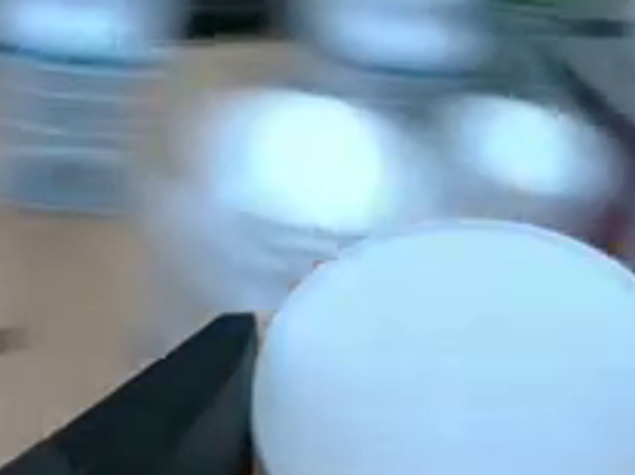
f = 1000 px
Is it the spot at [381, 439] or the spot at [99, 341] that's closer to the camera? the spot at [381, 439]
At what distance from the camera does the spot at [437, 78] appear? ~26.5 cm
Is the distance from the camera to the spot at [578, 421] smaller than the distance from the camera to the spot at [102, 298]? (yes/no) yes
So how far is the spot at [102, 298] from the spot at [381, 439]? ~34.9 cm
